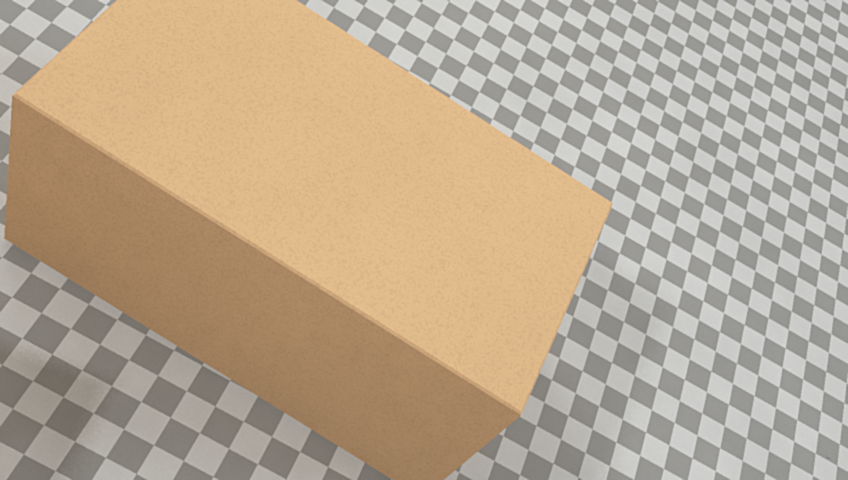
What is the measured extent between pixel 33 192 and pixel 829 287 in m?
0.399

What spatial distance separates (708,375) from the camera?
475mm

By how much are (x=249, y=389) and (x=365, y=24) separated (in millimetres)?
211

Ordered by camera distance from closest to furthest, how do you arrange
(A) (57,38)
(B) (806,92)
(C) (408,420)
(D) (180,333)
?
(C) (408,420), (D) (180,333), (A) (57,38), (B) (806,92)

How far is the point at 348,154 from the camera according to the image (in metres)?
0.347

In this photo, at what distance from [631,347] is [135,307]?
224mm

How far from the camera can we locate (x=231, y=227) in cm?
31.6

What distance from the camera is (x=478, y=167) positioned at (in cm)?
36.6

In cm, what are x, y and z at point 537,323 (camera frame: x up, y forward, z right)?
(-2.8, 34.0, 3.8)

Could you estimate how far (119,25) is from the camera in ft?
1.115

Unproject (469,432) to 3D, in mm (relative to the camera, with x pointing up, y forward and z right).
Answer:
(-65, 341, 15)

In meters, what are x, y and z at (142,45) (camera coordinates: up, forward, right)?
(0.065, 0.339, -0.095)

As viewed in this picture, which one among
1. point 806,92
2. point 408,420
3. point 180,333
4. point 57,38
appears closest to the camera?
point 408,420

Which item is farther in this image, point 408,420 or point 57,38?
point 57,38

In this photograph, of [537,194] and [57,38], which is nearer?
[537,194]

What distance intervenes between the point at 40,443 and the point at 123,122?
0.118m

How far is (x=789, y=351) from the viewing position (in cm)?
50.1

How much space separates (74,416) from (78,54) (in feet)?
0.418

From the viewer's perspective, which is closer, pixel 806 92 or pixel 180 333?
pixel 180 333

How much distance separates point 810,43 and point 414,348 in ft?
1.449

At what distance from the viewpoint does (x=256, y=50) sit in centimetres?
35.6

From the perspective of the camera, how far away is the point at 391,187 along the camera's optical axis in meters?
0.347

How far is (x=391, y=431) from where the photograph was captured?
363 mm
